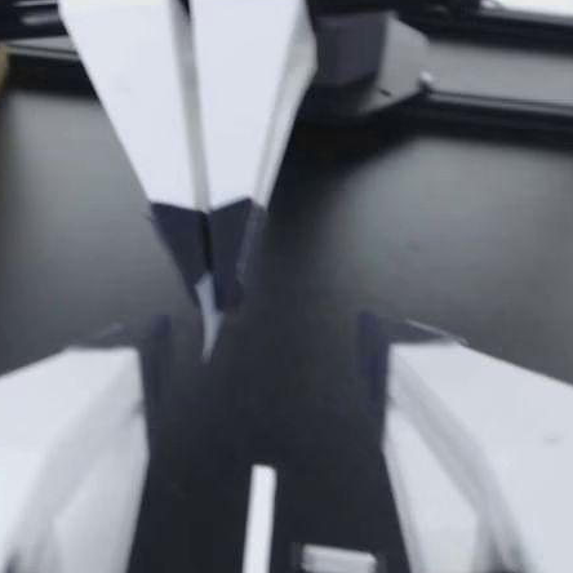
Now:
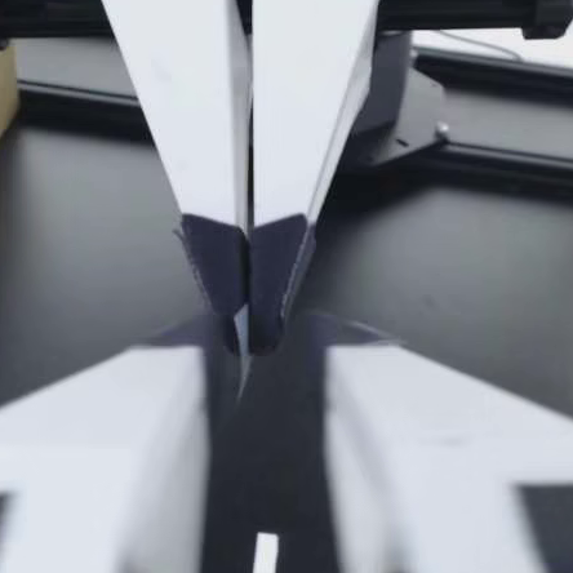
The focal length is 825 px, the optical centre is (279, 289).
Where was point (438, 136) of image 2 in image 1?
[421, 85]
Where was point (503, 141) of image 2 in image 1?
[487, 88]
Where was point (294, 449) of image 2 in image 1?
[289, 391]
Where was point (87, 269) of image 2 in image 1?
[81, 228]
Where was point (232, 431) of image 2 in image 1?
[229, 376]
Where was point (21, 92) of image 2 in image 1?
[10, 57]
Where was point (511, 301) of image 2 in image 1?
[496, 243]
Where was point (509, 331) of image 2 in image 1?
[494, 272]
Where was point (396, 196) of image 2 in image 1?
[382, 147]
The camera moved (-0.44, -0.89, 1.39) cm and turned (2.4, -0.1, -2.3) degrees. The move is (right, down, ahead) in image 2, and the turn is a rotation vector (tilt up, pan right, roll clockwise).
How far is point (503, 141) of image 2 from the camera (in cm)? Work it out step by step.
In image 1: (487, 88)
Lens distortion: small
Without the rotation = (487, 88) rotated by (-2.4, 0.1, 2.3) degrees = (494, 133)
Shift in x = 494 - 503 = -9 px, too small to triangulate
Depth ≈ 64.7 cm
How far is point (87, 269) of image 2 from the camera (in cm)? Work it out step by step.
In image 1: (81, 228)
Lens distortion: small
Without the rotation = (81, 228) rotated by (-2.4, 0.1, 2.3) degrees = (85, 255)
Shift in y = 255 - 269 = -14 px
Pixels from centre = 255 - 289 = -34 px
Depth = (focal length · move down - pixels from centre · move ahead) / shift = (825 · (-0.89) - (-34) · 1.39) / (-14) = (-734.25 - (-47.26)) / (-14) = -686.99 / (-14) = 49.1 cm
